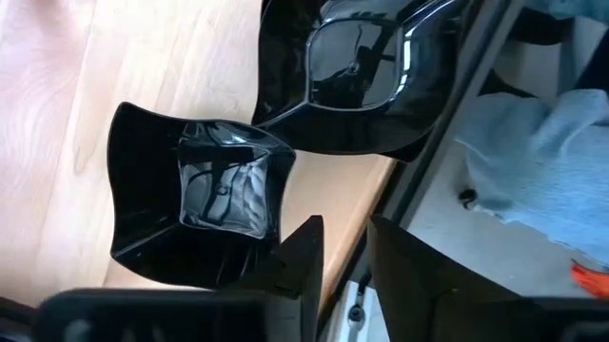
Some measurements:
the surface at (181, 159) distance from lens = 15.8 cm.
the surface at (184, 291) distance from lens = 3.5 cm.
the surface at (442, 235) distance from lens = 87.4 cm.
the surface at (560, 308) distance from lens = 3.4 cm.
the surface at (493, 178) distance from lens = 40.2 cm.
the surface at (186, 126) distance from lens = 15.3 cm.
